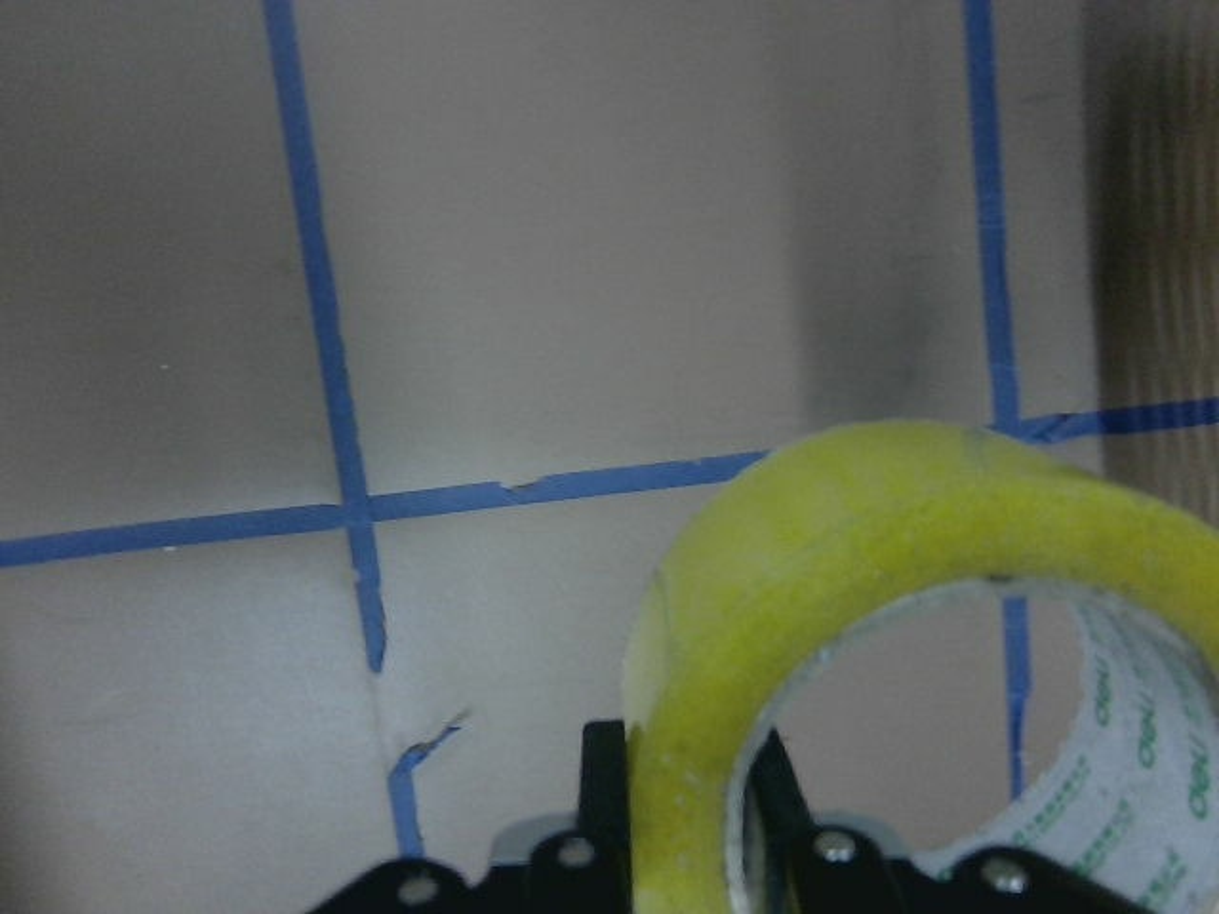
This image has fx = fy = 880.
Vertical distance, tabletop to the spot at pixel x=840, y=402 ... 0.0 centimeters.
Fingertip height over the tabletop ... 17.2 centimeters.
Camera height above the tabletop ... 32.2 centimeters.
